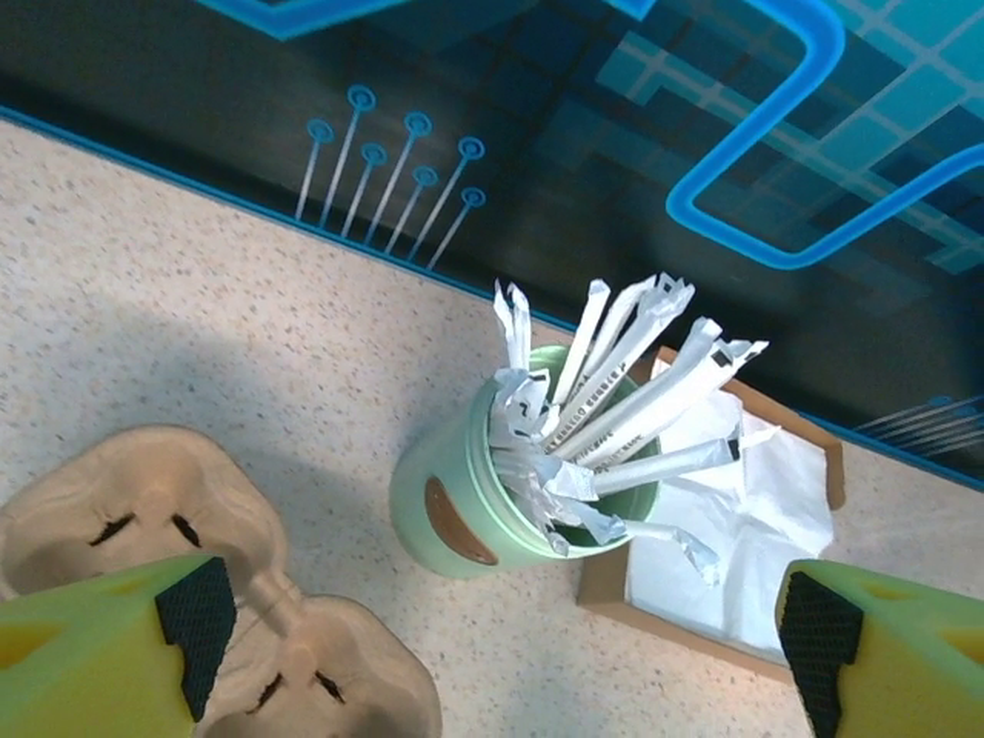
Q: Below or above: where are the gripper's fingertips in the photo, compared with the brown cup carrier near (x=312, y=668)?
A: above
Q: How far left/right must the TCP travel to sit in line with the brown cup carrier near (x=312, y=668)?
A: 95 millimetres to the left
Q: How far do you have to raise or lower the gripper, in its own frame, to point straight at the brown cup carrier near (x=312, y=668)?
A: 201 millimetres down
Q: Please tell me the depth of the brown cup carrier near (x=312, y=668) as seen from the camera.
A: 303 millimetres
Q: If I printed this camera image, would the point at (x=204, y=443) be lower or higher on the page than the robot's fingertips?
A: higher
